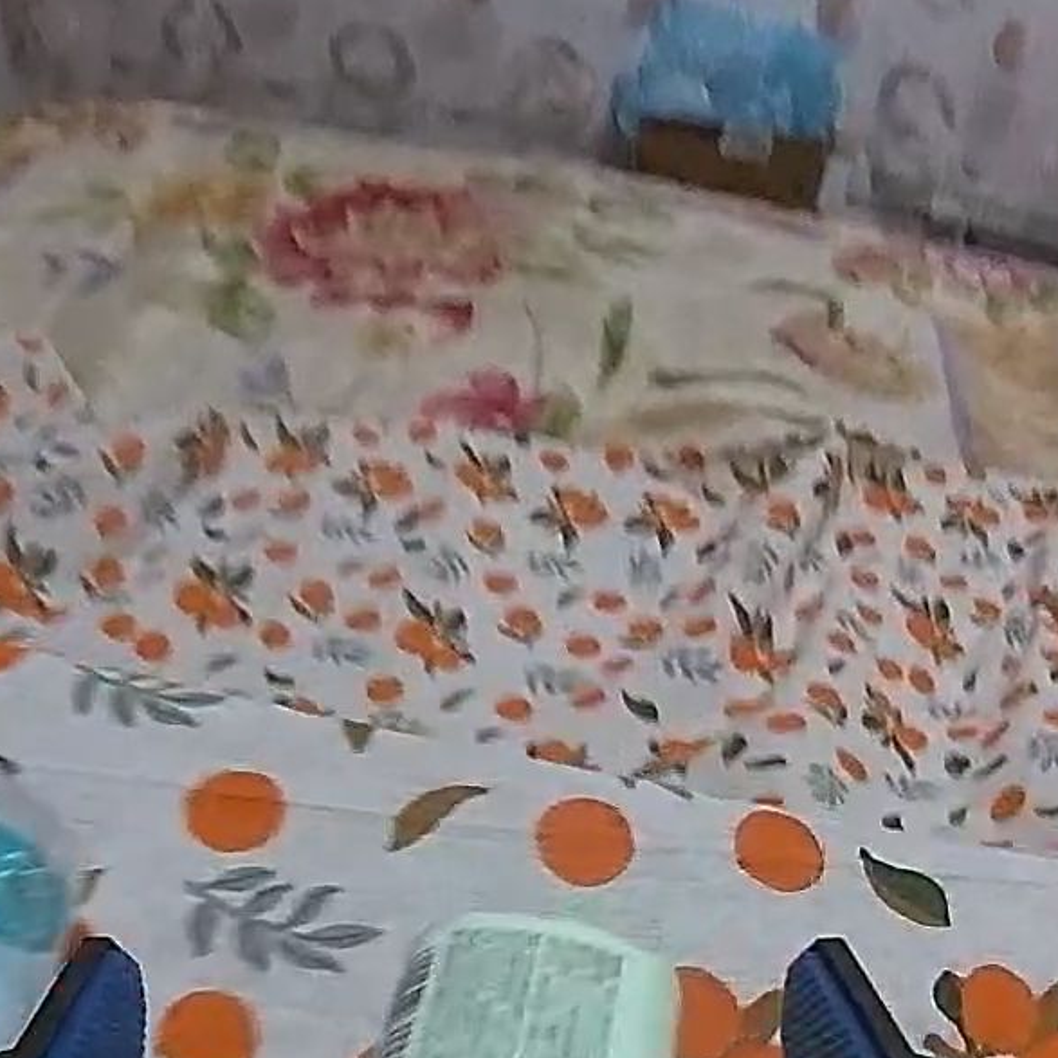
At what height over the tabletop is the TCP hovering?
71 millimetres.
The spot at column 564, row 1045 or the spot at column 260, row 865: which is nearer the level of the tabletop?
The spot at column 260, row 865.
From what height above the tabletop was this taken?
190 millimetres.
